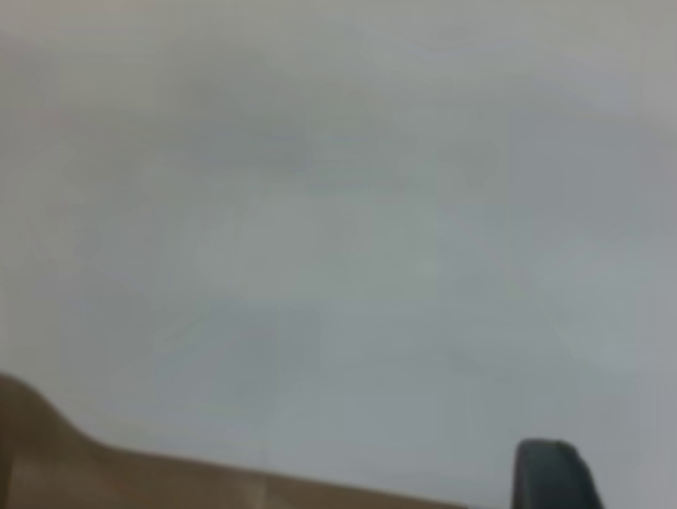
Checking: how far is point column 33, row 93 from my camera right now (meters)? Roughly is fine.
0.45 meters.
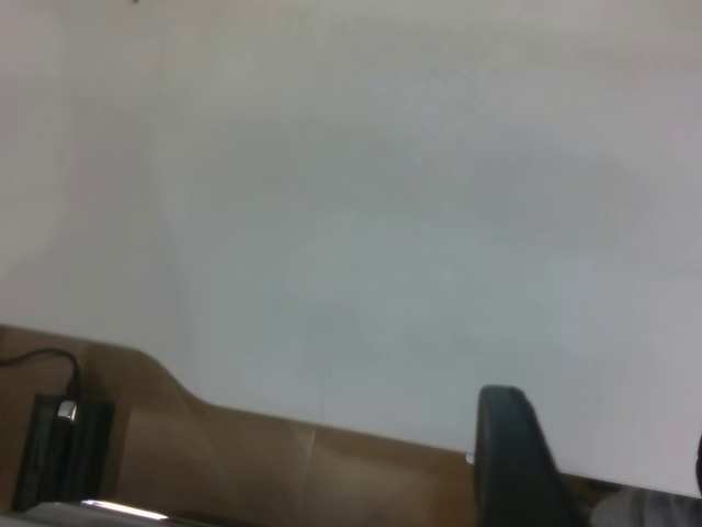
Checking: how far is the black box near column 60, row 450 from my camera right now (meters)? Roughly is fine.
1.52 meters.
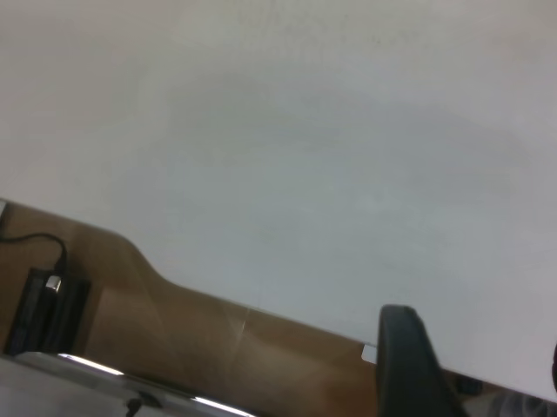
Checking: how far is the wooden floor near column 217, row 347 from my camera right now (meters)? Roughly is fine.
1.50 meters.
